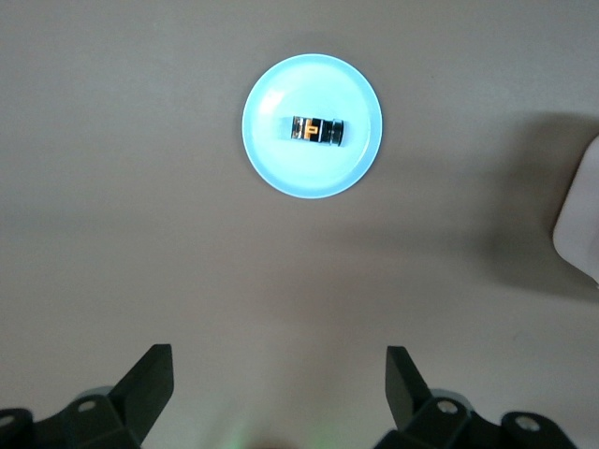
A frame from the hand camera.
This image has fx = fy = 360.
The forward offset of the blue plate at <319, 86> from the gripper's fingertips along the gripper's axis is 332 millimeters.
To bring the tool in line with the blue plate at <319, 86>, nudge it right.
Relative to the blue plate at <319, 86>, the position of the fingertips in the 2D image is lower.
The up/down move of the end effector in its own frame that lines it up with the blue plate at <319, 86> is 221 millimeters up.
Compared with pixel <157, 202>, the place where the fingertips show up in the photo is lower.
